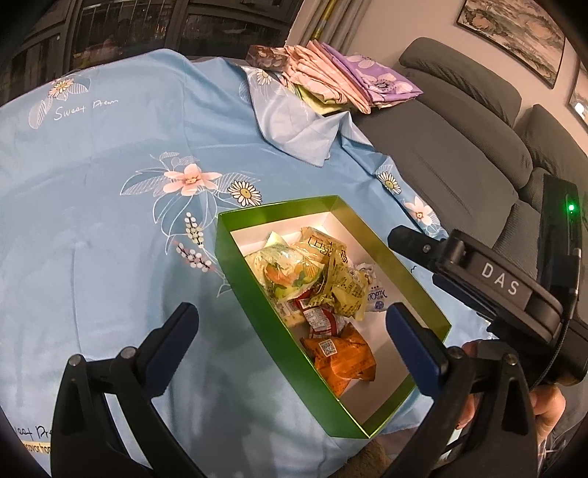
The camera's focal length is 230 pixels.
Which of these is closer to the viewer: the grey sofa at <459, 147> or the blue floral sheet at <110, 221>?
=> the blue floral sheet
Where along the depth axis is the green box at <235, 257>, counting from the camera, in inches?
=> 8.7 inches
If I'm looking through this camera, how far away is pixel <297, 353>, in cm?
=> 16.7 centimetres
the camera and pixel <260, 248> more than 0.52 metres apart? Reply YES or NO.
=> NO
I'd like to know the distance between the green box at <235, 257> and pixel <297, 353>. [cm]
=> 11.1 centimetres
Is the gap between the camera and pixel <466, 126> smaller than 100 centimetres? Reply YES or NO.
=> YES
